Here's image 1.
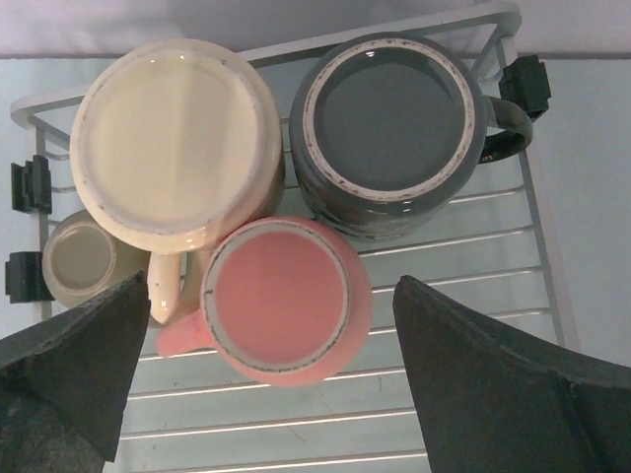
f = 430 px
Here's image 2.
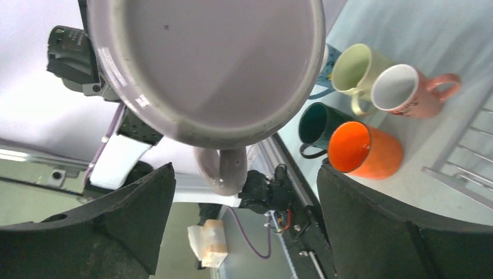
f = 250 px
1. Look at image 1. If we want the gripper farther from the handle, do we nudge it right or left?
right
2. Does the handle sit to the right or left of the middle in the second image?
right
